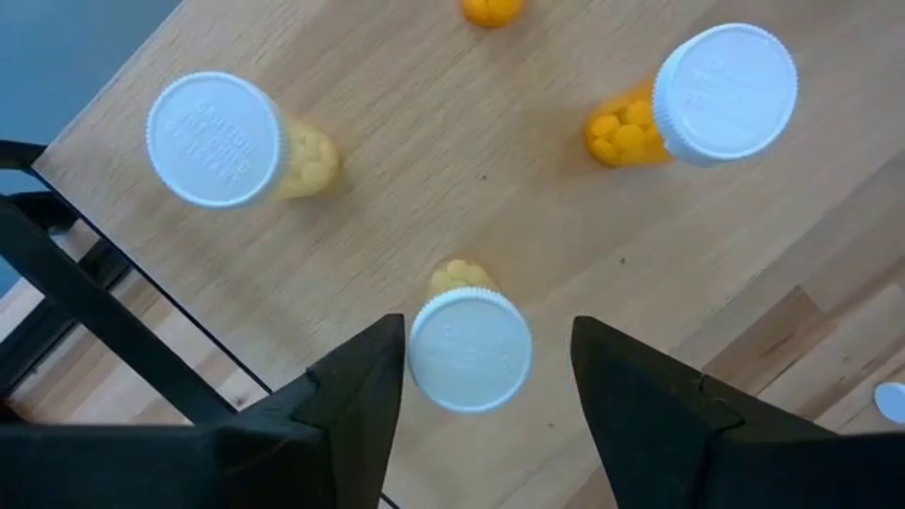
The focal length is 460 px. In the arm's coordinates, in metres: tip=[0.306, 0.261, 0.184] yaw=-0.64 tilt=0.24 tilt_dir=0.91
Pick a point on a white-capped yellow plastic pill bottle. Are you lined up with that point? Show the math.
White-capped yellow plastic pill bottle: pixel (470, 344)
Spot straight below the gripper: (497, 338)
Error right in the picture ≈ -0.007 m
Error up in the picture ≈ 0.003 m
Picture right, in the arm's axes = (cos(yaw), sin(yaw)) = (cos(-0.64), sin(-0.64)) = (0.802, -0.597)
Picture up, in the arm's axes = (-sin(yaw), cos(yaw)) = (0.597, 0.802)
Move = error right × picture right + error up × picture up = -0.007 × (0.802, -0.597) + 0.003 × (0.597, 0.802) = (-0.004, 0.007) m
Target = tip + move = (0.306, 0.261) + (-0.004, 0.007) = (0.302, 0.268) m
Distance to move = √((-0.004)² + 0.007²) = 0.008 m
Lined up (within 0.02 m)? 0.008 < 0.02, so yes
